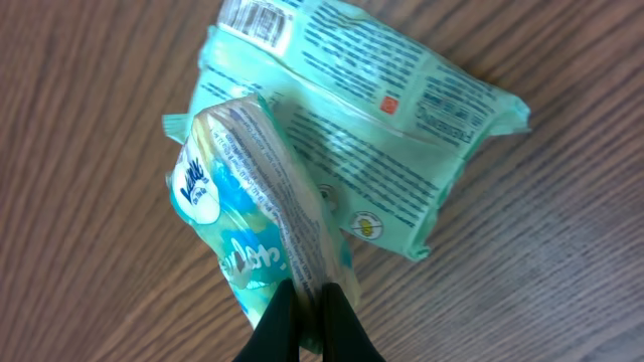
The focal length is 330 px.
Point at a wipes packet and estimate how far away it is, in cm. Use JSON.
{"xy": [387, 116], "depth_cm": 11.1}
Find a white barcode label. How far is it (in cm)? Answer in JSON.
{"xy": [258, 20], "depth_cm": 11.9}
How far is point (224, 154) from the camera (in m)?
0.088
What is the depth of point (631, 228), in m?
0.128
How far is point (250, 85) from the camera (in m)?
0.122
